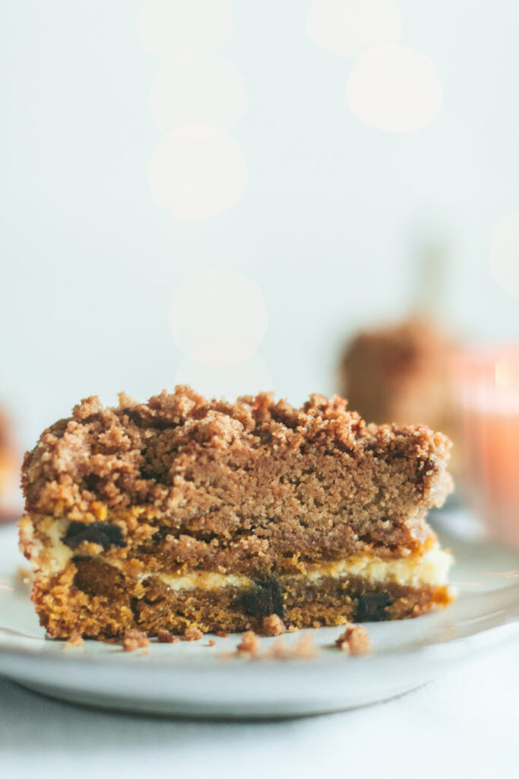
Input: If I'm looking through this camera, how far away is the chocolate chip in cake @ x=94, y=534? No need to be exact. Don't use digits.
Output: two hundred sixty-six millimetres
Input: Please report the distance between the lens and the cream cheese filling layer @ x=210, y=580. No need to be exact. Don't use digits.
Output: two hundred seventy-nine millimetres
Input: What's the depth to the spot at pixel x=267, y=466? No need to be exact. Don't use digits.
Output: two hundred seventy-four millimetres
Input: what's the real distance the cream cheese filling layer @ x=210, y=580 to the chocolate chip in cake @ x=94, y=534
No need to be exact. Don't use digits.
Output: thirty-two millimetres
